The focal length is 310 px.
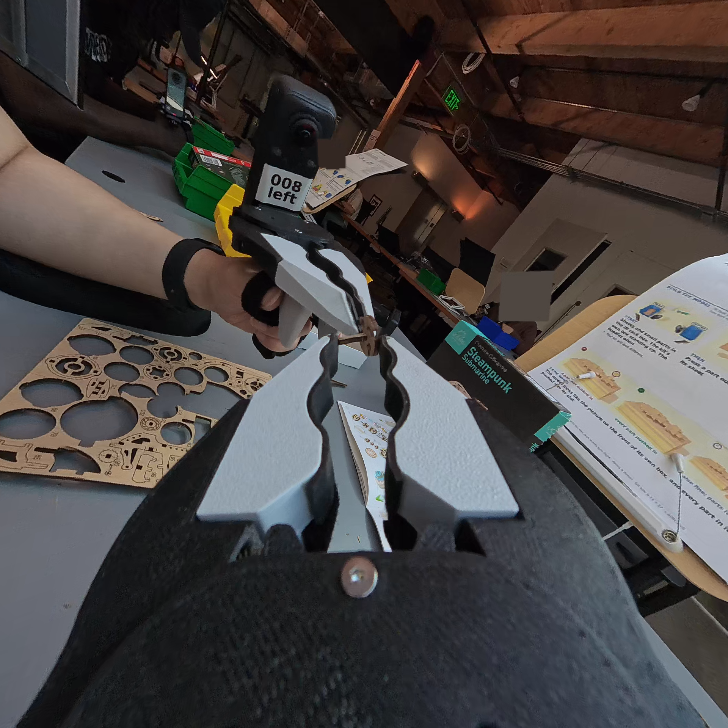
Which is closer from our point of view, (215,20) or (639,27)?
(639,27)

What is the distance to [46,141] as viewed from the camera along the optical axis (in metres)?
0.665

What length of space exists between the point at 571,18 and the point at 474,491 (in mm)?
4924

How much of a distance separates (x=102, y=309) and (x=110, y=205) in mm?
95

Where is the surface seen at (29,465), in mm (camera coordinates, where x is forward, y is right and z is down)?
(172, -189, 57)

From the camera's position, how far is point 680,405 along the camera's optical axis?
369 millimetres

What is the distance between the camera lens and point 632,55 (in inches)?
103.54

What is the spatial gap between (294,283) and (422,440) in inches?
4.94

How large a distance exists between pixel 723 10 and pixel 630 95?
52.18 inches

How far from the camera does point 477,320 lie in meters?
2.500

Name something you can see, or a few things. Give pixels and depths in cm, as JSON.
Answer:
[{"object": "instruction board", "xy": [650, 394], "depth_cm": 38.9}, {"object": "kit box", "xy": [492, 386], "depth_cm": 40.1}, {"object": "short axle", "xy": [366, 334], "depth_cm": 15.8}, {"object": "booklet", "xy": [366, 437], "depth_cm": 37.3}, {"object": "punched plywood sheet", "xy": [98, 405], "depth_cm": 22.8}]

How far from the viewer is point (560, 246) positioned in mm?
4472

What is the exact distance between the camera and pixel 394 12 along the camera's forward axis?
3995mm

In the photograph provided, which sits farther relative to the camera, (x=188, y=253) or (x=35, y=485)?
(x=188, y=253)

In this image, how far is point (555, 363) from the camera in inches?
18.20

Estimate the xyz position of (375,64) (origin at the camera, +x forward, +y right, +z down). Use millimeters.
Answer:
(4300, 168, -4214)

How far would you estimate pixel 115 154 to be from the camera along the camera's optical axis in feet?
2.305
